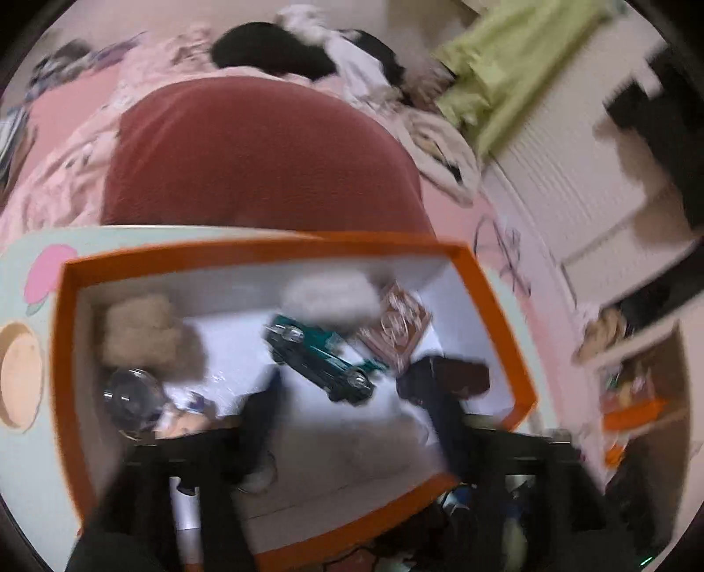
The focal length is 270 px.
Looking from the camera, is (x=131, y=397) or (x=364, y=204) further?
(x=364, y=204)

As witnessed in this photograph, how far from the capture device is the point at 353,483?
0.453 feet

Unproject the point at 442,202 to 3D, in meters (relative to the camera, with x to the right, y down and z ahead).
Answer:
(0.236, -0.249, 0.644)

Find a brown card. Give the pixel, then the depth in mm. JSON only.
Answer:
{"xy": [396, 326], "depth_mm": 177}

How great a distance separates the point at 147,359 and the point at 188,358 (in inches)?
1.39

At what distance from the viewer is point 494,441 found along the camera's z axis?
61 millimetres

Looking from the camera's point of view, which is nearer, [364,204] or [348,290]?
[348,290]

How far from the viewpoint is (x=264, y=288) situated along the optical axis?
0.491ft

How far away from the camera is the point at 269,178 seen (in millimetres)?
183

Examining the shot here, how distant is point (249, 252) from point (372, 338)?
90 mm

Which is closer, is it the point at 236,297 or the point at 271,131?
the point at 236,297

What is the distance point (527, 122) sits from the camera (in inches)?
24.54

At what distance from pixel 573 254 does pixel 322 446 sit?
2.683 feet

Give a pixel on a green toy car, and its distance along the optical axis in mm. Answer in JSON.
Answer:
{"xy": [319, 352], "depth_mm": 142}

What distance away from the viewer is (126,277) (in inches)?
3.71

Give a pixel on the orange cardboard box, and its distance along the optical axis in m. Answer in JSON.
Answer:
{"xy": [497, 317], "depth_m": 0.166}

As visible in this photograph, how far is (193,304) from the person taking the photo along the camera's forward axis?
0.135 m

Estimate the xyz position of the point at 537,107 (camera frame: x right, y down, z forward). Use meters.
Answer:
(0.618, -0.638, 0.568)

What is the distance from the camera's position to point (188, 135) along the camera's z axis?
0.148m

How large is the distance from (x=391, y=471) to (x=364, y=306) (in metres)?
0.108
